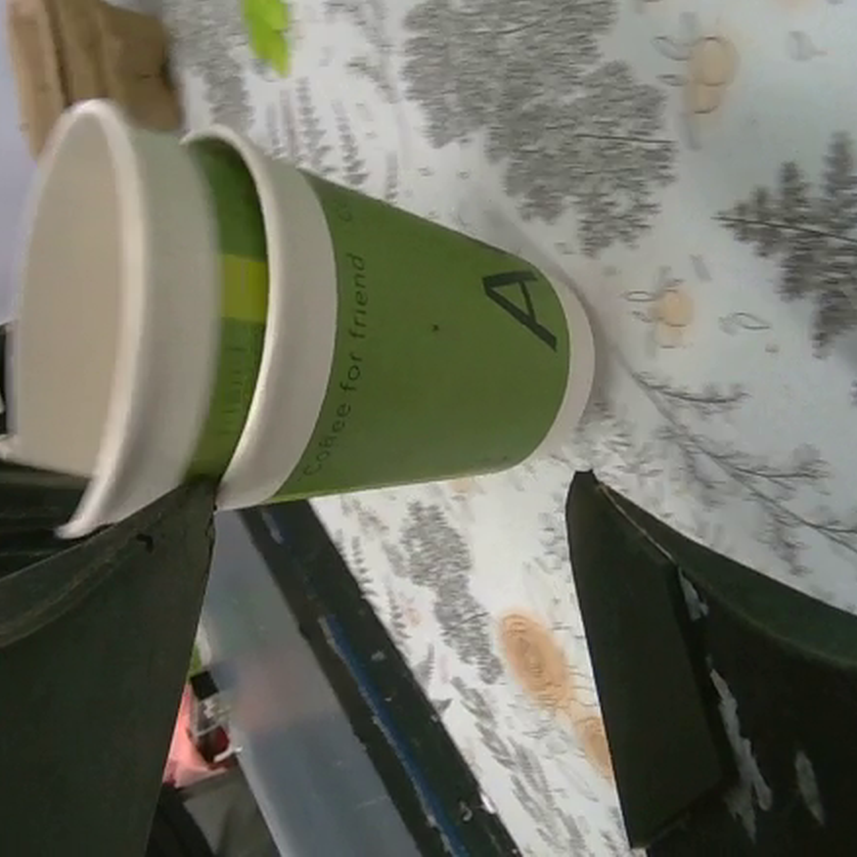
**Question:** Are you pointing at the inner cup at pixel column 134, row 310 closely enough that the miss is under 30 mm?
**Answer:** no

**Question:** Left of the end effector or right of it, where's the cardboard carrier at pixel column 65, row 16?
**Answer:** Left, I think.

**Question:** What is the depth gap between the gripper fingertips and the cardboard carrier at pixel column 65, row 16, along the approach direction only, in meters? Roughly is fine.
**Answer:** Around 0.33 m to go.

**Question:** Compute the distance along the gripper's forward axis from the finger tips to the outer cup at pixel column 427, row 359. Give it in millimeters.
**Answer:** Something like 34 mm.

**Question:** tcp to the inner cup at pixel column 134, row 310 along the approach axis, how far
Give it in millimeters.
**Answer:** Something like 7 mm.

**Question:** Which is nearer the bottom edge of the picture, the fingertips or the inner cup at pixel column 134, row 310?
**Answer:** The fingertips are nearer the bottom of the picture than the inner cup at pixel column 134, row 310.

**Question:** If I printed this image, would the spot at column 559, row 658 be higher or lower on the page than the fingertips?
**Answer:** The spot at column 559, row 658 is lower in the image.

